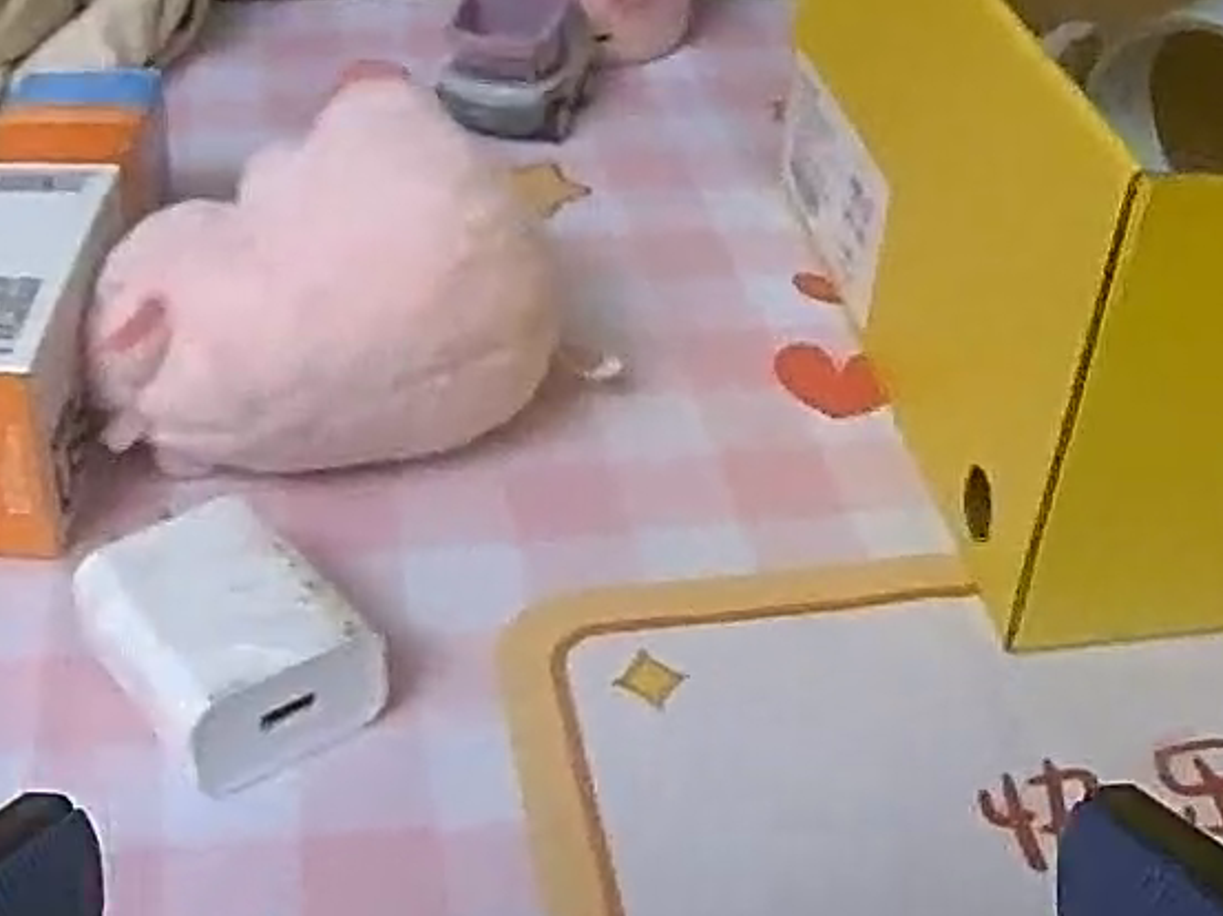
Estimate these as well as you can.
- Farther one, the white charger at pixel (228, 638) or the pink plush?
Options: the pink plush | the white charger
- the pink plush
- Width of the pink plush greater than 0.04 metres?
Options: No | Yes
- Yes
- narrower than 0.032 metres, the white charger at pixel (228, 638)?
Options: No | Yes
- No
